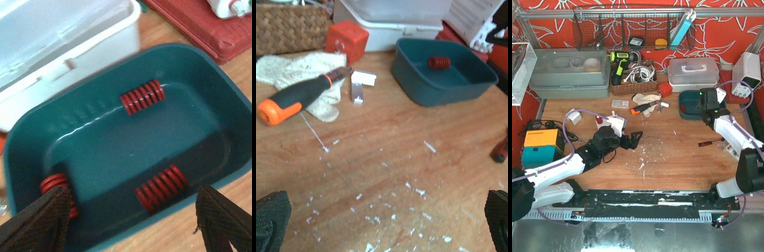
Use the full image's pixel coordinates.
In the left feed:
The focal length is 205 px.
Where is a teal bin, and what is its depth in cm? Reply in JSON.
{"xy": [249, 113], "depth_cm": 18.7}
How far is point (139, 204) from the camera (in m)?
0.23
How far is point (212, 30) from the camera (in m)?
0.26
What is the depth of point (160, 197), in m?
0.20
